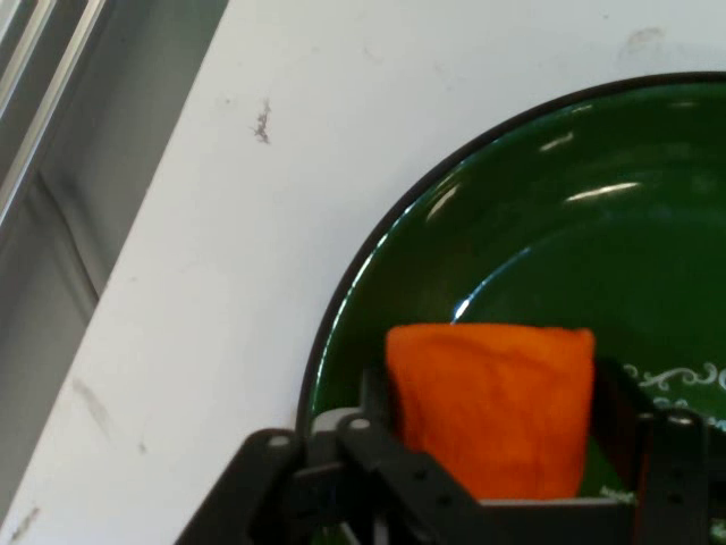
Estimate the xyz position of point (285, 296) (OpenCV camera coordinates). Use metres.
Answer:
(-0.030, 0.010, 0.266)

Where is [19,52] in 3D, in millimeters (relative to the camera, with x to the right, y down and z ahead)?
(-184, -117, 370)

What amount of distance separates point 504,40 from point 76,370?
216mm

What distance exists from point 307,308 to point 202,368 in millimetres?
48

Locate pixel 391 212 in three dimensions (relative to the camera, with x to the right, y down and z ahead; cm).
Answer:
(0.9, -2.0, 23.0)

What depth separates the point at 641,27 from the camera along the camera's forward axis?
0.824 feet

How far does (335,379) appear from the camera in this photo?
226 millimetres

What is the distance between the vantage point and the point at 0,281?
510 mm

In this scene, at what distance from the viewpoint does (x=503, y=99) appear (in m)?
0.260

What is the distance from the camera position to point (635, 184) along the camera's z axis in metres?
0.229

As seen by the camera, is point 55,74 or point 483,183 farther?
point 55,74

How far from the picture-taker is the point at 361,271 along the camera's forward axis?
226 mm

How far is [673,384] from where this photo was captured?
21.9 cm

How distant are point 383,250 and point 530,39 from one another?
10.5cm

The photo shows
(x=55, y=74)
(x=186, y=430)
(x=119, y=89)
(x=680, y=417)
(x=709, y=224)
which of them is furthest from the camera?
(x=119, y=89)

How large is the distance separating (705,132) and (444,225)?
0.086 meters

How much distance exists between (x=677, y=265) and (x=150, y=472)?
8.01 inches

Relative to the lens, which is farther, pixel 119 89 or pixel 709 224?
pixel 119 89

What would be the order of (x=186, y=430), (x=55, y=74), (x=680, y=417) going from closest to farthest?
1. (x=680, y=417)
2. (x=186, y=430)
3. (x=55, y=74)

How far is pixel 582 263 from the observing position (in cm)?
23.2

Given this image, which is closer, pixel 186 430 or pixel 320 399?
pixel 320 399

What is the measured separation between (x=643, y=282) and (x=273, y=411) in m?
0.138

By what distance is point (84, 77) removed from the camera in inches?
16.44
